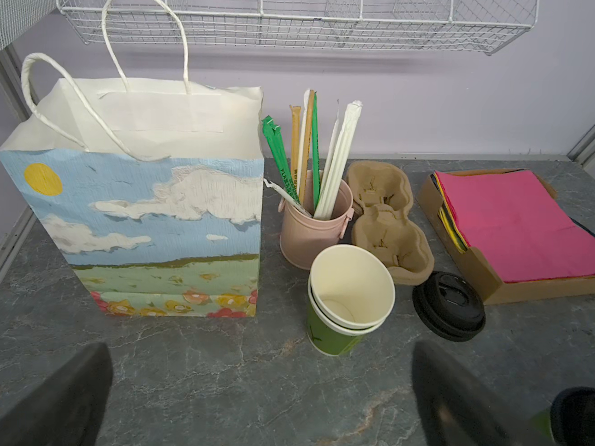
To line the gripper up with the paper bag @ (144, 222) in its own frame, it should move 9.9 cm left and 6.5 cm down.
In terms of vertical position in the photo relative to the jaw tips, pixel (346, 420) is further down.
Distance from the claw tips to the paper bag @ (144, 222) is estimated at 21.4 cm.
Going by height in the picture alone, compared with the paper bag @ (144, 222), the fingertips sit lower.
